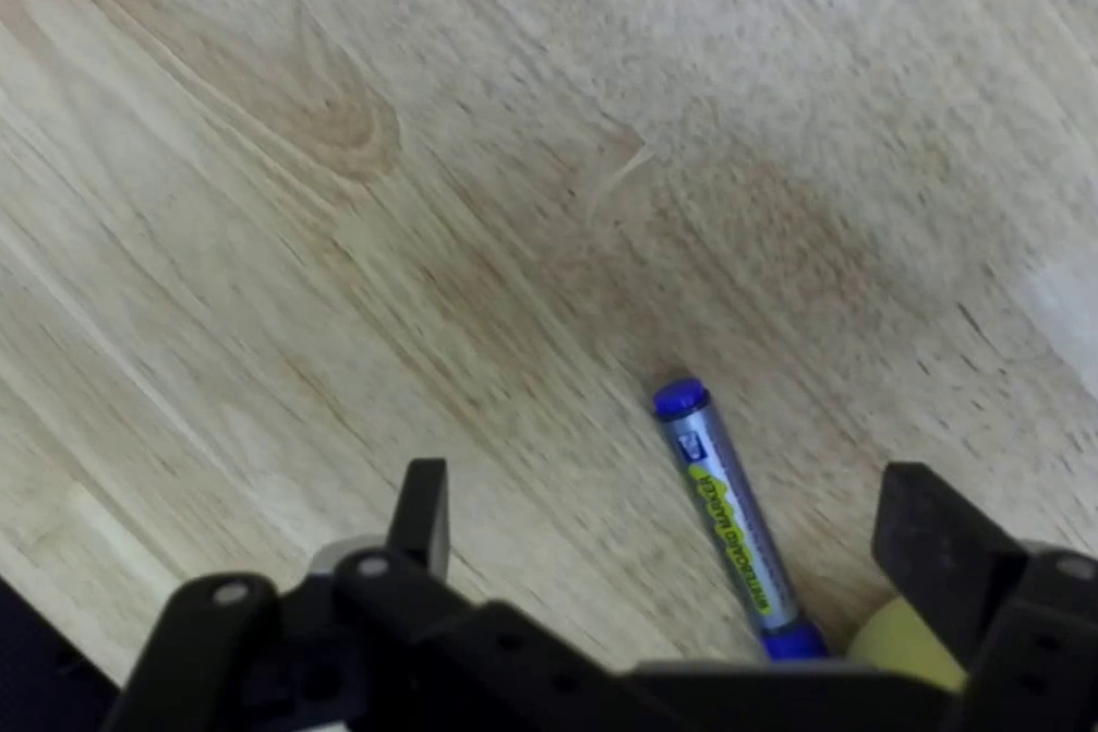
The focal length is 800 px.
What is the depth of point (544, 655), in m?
0.090
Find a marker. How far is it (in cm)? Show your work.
Pixel: (685, 410)
Edge pixels: (713, 536), (761, 513)
Span in pixels = sqrt((761 - 713)^2 + (536 - 513)^2) = 53 px
Physical span: about 1.7 cm
Depth = focal length * physical span / span in pixels = 800 * 1.7 / 53 = 25.7 cm
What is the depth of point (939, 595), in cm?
13.7
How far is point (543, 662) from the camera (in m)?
0.088
